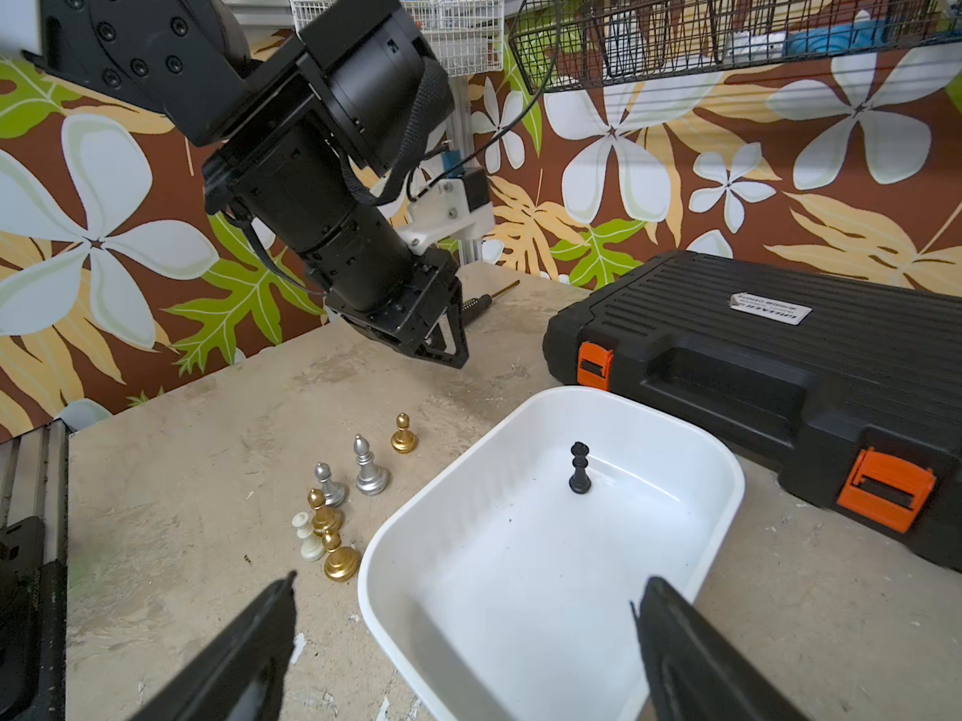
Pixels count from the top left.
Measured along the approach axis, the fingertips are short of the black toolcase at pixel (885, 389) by 200 millimeters.
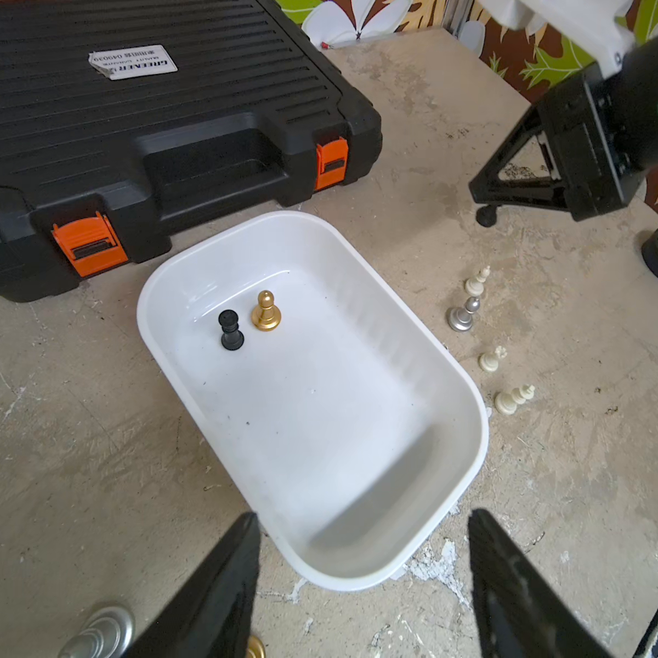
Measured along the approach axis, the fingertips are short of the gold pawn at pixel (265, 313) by 224 millimeters.
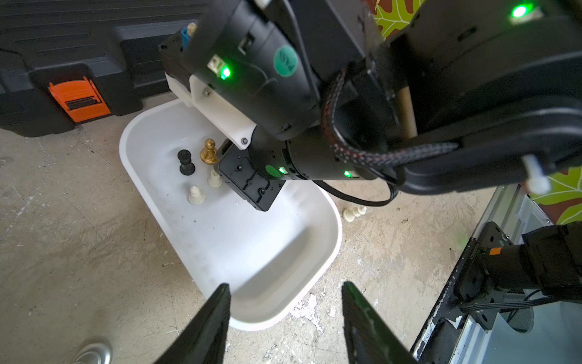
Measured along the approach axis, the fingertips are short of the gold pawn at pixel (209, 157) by 198 millimeters.
